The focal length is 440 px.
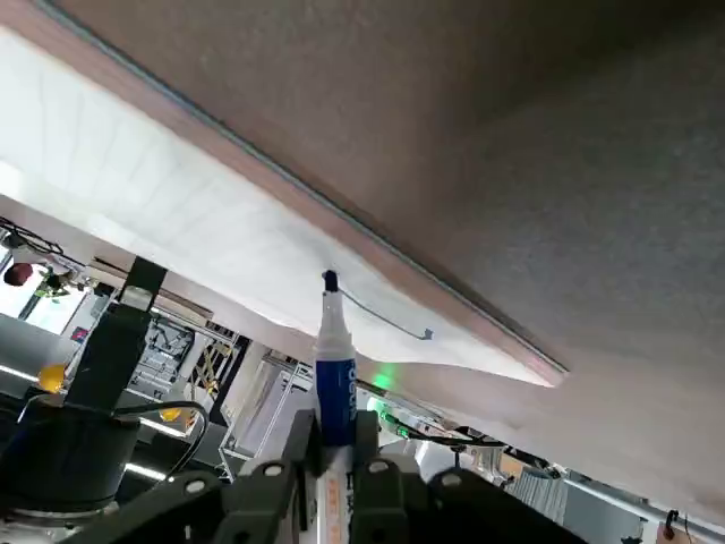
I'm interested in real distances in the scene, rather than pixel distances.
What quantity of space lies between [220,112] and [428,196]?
0.158ft

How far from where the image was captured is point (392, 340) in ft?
0.659

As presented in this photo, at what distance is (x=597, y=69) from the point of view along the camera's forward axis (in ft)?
0.161

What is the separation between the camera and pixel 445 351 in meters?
0.181

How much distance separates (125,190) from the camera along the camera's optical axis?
15.0cm

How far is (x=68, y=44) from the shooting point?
82 mm

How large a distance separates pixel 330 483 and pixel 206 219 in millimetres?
95

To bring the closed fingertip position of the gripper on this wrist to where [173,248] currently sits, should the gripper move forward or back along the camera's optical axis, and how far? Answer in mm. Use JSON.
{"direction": "forward", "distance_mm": 50}

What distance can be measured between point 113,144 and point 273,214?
46 millimetres

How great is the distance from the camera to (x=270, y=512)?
87 millimetres

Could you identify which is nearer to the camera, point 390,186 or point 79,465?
point 390,186

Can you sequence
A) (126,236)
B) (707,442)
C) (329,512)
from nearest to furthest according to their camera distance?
(329,512), (707,442), (126,236)

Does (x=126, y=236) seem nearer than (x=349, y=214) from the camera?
No

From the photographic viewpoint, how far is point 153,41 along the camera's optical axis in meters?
0.080

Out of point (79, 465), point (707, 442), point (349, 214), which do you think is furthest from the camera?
point (79, 465)

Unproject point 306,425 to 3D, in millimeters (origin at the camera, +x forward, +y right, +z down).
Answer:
(135, -18, 47)

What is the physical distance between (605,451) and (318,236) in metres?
0.341

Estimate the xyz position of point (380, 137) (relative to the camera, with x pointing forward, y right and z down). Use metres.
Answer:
(0.079, 0.003, -0.024)

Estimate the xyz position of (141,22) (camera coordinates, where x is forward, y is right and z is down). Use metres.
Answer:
(0.076, -0.039, -0.044)

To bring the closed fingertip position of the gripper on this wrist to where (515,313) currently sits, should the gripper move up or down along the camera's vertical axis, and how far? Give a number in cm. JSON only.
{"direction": "up", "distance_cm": 4.2}

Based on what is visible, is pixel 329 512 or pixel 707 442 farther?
pixel 707 442

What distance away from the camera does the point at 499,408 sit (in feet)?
1.185

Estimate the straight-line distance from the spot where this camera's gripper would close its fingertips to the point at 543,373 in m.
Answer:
0.078

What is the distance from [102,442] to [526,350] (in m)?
0.277

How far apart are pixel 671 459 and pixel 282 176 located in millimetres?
295

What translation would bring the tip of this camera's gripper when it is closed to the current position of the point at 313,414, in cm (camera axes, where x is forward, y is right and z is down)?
(-1.3, -0.8, -0.9)

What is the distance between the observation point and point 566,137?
60 mm
